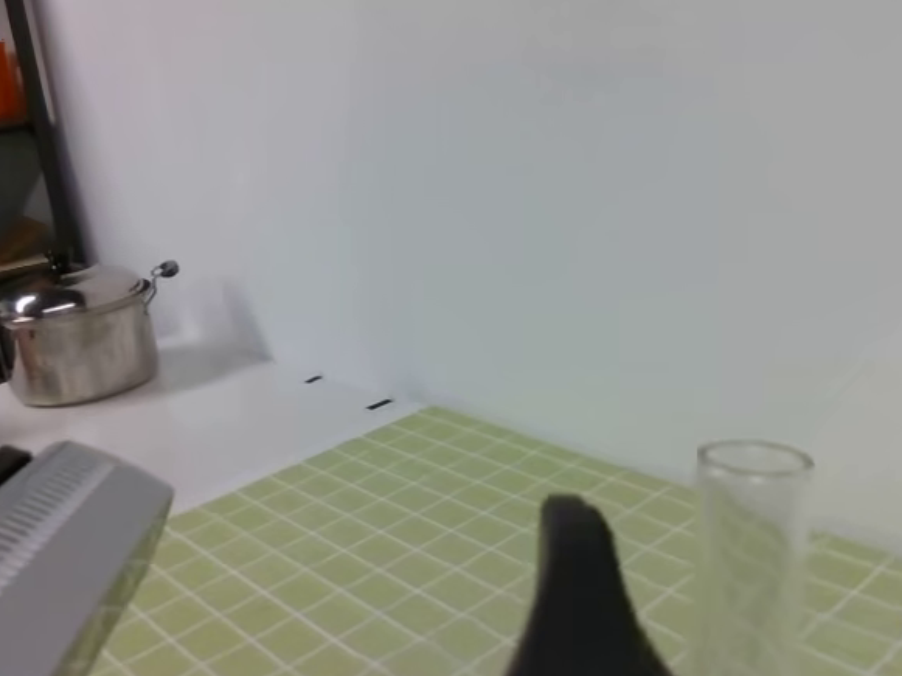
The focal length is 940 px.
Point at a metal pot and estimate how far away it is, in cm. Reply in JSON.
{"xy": [73, 334], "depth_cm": 125.7}
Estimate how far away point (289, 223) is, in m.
1.225
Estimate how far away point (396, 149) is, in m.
1.020
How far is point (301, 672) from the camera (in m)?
0.643
